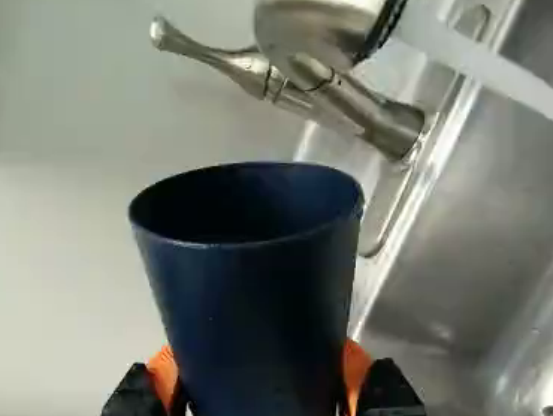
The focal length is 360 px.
What is the true 3D distance from the spot at pixel (413, 334) to the faucet at (343, 2)? Round it.
~32 cm
What is the true 3D distance from the spot at pixel (102, 220) to the spot at pixel (483, 29)? Round it.
~45 cm
What is the true 3D distance from the spot at pixel (404, 109) to the spot at pixel (461, 150)? Round it.
~7 cm
What is the true 3D distance from the spot at pixel (32, 192) to the spot at pixel (241, 80)? Round it.
~28 cm
What's the range from the camera to the faucet at (343, 2)? Round it.
~15 cm
Along the viewing direction, how far away is the spot at pixel (404, 109)? Round it.
~37 cm
